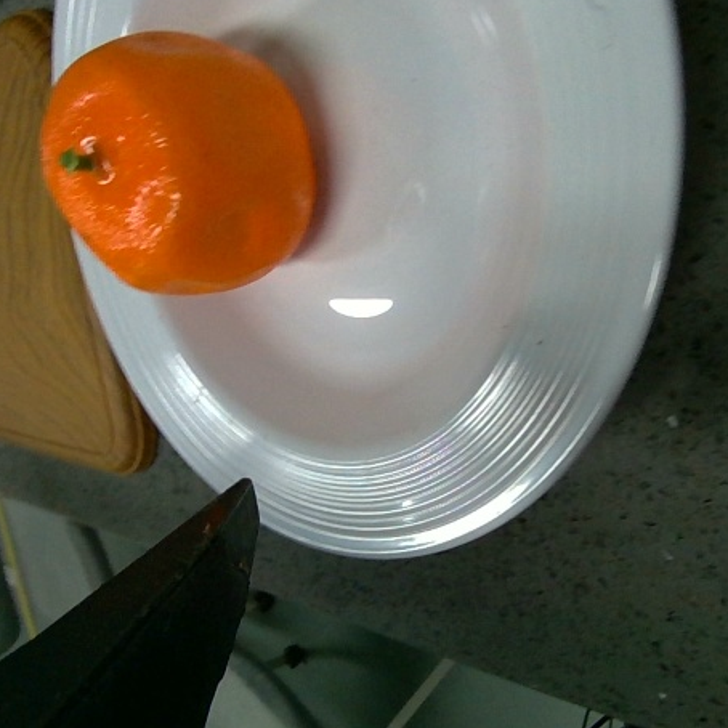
Tell me how wide the orange is.
a) 1.6 inches
b) 2.8 inches
c) 5.0 inches
Answer: b)
What depth does the camera see the wooden board at?
a) 3.5 inches
b) 13.3 inches
c) 6.8 inches
Answer: b)
Which is further off, the plate or the orange?
a) the plate
b) the orange
Answer: a)
